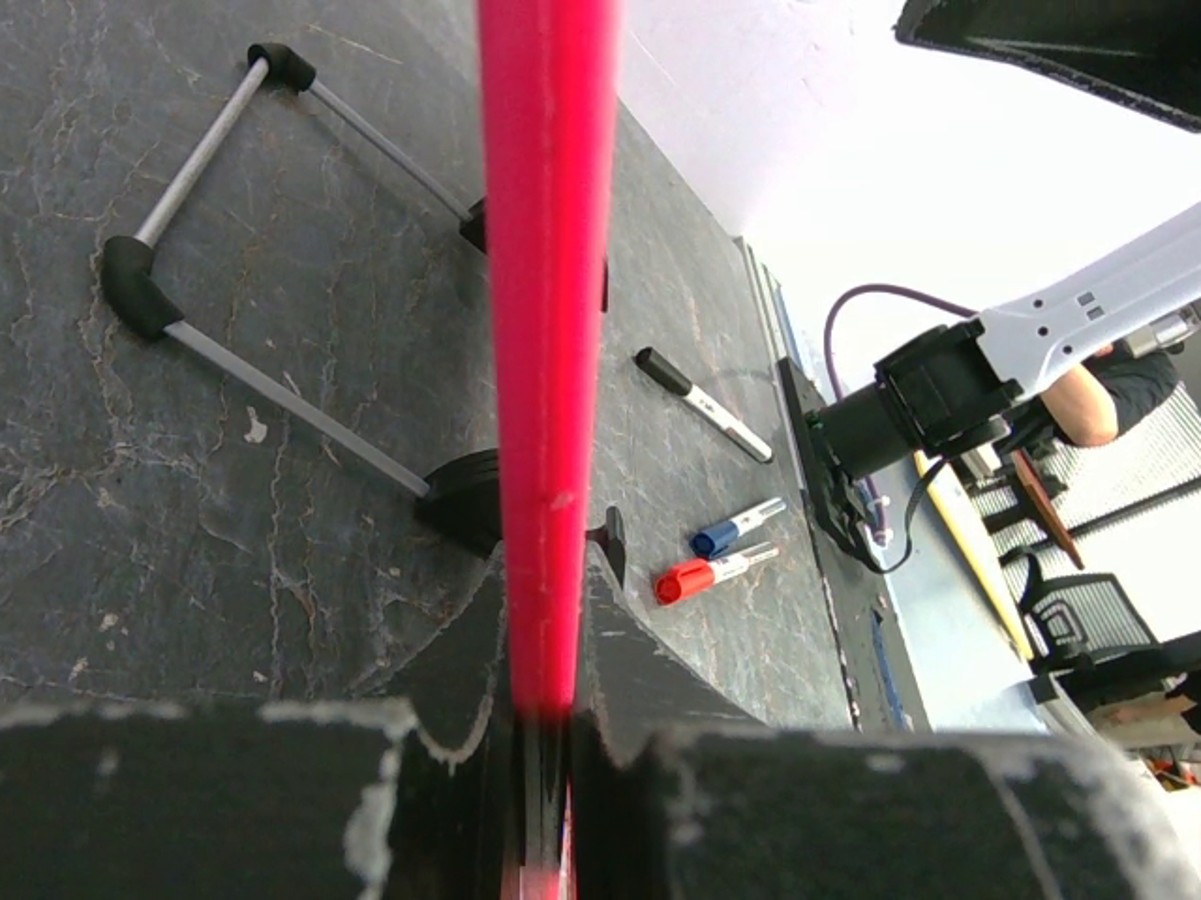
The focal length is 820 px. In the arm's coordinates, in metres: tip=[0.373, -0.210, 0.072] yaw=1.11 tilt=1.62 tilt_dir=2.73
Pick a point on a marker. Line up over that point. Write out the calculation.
Marker: pixel (661, 370)
Where the gripper would land: (324, 685)
Gap right in the picture ≈ 0.163 m
Gap up in the picture ≈ 0.250 m
Picture right, in the arm's axes = (cos(yaw), sin(yaw)) = (cos(1.11), sin(1.11)) = (0.445, 0.896)
Picture up, in the arm's axes = (-sin(yaw), cos(yaw)) = (-0.896, 0.445)
Move = gap right · picture right + gap up · picture up = 0.163 · (0.445, 0.896) + 0.250 · (-0.896, 0.445) = (-0.151, 0.257) m
Target = tip + move = (0.373, -0.210) + (-0.151, 0.257) = (0.222, 0.047) m
Distance to move = √((-0.151)² + 0.257²) = 0.298 m
Lined up before the move (within 0.02 m)? 0.298 ≥ 0.02, so no
